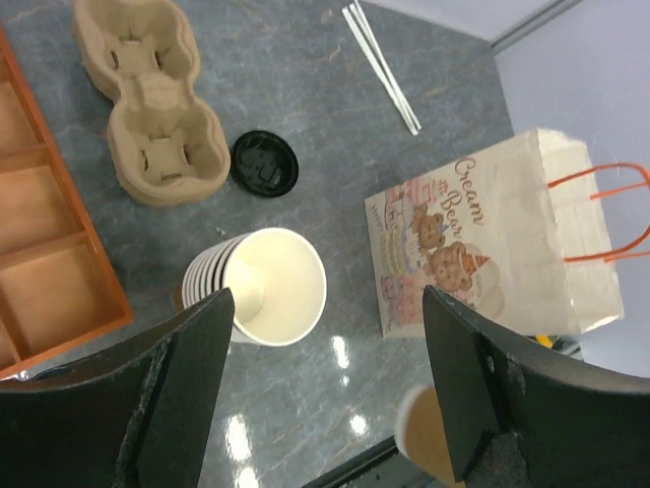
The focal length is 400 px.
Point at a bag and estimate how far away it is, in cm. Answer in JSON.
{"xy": [502, 228], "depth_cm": 42.2}
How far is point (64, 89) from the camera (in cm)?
40.5
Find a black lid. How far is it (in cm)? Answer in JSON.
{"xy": [265, 163], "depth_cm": 51.8}
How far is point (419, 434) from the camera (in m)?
0.311
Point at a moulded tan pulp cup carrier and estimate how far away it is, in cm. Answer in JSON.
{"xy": [168, 146], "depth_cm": 42.2}
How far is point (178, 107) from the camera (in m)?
0.401
